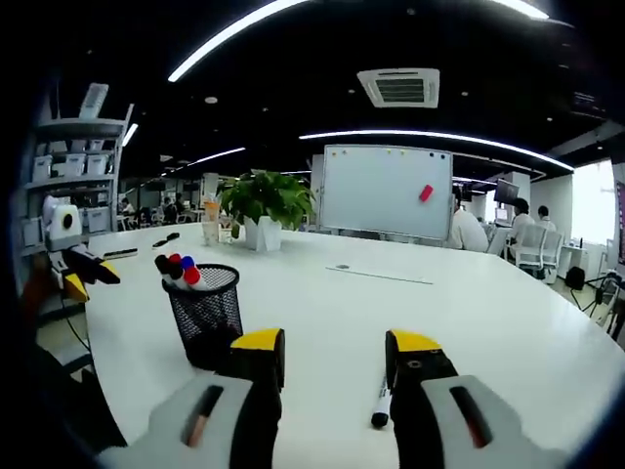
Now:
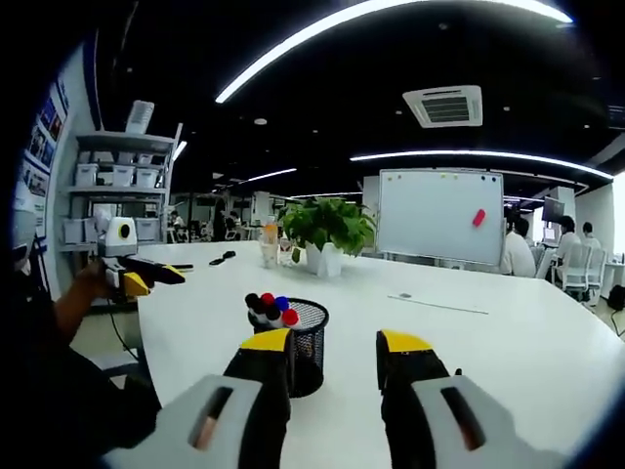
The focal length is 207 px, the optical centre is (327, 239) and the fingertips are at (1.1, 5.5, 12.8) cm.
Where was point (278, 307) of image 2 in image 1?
[181, 266]
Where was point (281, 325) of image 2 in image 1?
[186, 287]
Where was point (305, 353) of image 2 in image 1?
[214, 317]
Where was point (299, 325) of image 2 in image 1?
[202, 285]
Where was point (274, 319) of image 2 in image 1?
[177, 279]
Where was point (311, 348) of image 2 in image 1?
[220, 311]
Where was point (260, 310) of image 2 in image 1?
[164, 270]
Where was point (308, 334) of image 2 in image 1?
[214, 296]
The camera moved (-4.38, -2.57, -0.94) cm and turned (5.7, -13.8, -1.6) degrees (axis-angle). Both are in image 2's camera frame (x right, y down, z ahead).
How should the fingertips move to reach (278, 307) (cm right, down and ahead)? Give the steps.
In image 1: (181, 266)
Lens distortion: too large to triangulate
Depth ≈ 17.4 cm
Right of the camera ≈ -4.4 cm
Down from the camera ≈ 6.1 cm
Offset = (right, down, depth) − fingertips = (-4.4, 6.1, 17.4) − (1.1, 5.5, 12.8) = (-5.5, 0.6, 4.6) cm
Between the fingers? no
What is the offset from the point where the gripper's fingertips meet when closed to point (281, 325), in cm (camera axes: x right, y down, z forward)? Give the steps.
In image 1: (186, 287)
Lens distortion: too large to triangulate
Depth ≈ 17.0 cm
Right of the camera ≈ -4.1 cm
Down from the camera ≈ 7.8 cm
Offset = (right, down, depth) − fingertips = (-4.1, 7.8, 17.0) − (1.1, 5.5, 12.8) = (-5.2, 2.3, 4.2) cm
Between the fingers? no
